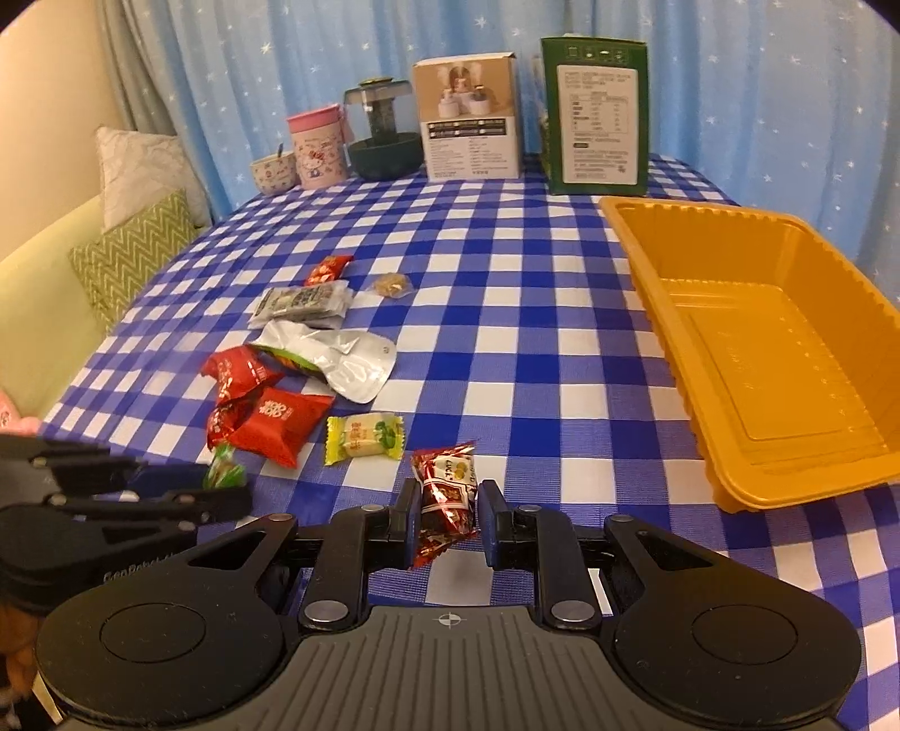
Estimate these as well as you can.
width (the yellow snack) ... 1.0 inches.
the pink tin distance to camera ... 23.2 inches.
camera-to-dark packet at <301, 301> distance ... 12.6 inches.
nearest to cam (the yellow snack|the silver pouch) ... The yellow snack.
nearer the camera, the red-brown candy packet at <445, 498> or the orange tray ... The red-brown candy packet.
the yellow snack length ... 1.8 inches.
